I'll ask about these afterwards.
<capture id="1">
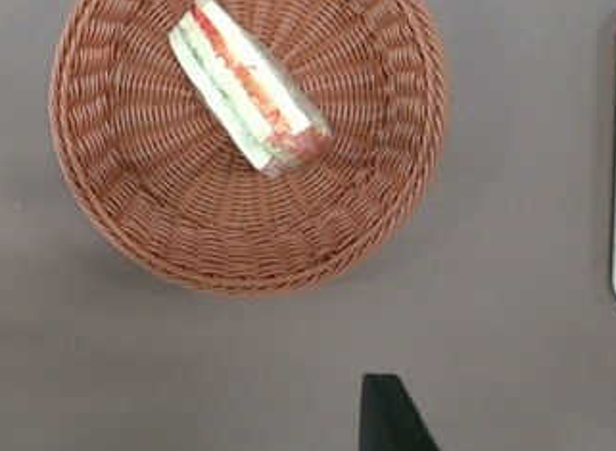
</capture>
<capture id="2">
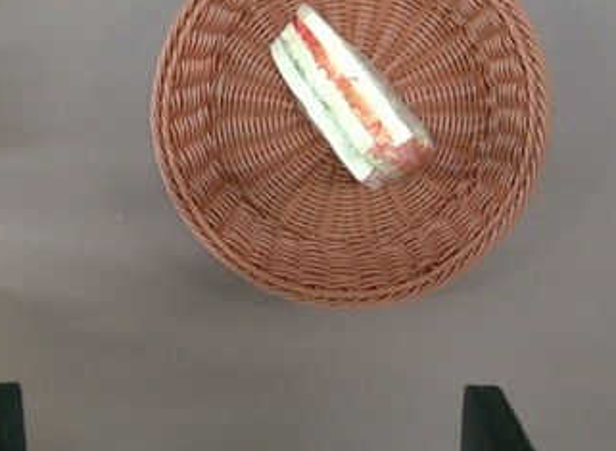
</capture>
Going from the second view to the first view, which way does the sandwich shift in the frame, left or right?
left

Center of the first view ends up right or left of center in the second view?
right

